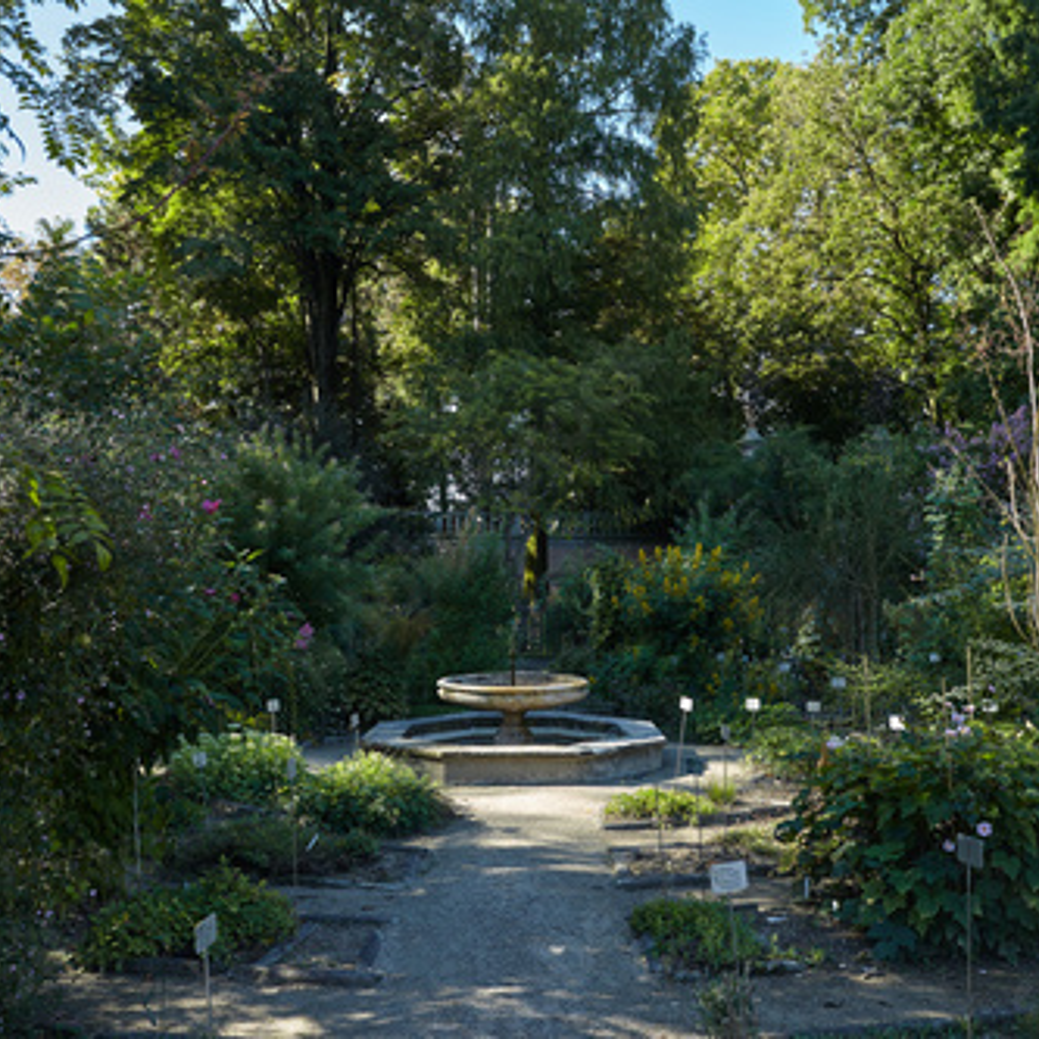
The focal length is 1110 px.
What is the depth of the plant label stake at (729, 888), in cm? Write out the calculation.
Opposite edges: (728, 861), (736, 970)
True size ≈ 39.5 cm
Size in the image = √((736 − 728)² + (970 − 861)²) = 109 px
Depth = focal length × true size / size in the image = 1110 × 39.5 / 109 = 402.2 cm
